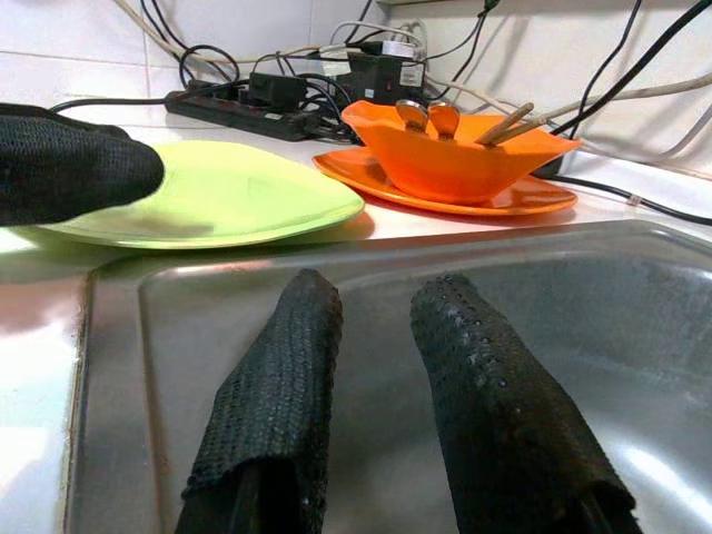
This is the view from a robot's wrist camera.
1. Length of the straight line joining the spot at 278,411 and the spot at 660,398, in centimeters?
36.0 cm
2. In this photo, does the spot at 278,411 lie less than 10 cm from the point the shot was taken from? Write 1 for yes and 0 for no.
1
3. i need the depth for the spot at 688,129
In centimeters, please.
41.2 cm
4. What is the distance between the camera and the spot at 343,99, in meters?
0.676 m
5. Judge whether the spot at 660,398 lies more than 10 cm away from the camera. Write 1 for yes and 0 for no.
1
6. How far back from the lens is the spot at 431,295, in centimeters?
9.3 cm
